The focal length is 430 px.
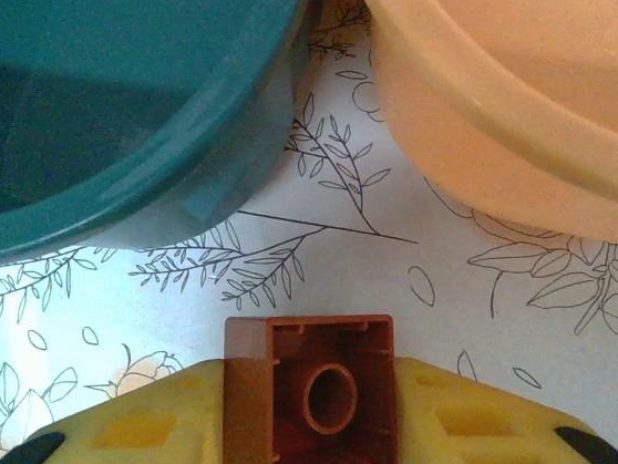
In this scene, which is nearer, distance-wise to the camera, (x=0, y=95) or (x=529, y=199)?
(x=529, y=199)

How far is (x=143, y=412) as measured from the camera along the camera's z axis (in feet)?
0.233

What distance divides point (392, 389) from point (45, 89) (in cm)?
13.0

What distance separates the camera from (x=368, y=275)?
114 millimetres

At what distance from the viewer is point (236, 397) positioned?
0.289 feet

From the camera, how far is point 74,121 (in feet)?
0.412

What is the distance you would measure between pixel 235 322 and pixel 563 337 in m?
0.079

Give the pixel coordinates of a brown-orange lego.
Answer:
[310,391]

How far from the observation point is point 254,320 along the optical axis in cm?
8.8

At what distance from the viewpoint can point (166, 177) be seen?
54 millimetres

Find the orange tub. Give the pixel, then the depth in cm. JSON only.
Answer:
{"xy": [521, 86], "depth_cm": 4.7}

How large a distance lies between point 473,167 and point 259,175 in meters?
0.050

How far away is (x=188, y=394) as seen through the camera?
0.077 metres

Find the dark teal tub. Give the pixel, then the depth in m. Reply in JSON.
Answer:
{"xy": [111, 96], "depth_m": 0.126}

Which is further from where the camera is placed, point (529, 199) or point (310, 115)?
point (310, 115)

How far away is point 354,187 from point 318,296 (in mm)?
31

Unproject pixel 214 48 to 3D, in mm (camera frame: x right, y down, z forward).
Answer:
(-28, -54, 125)

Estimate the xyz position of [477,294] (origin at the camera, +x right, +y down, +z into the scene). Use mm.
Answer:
(43, 16, 110)

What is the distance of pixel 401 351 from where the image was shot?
0.110m

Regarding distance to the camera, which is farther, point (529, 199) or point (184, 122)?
point (529, 199)
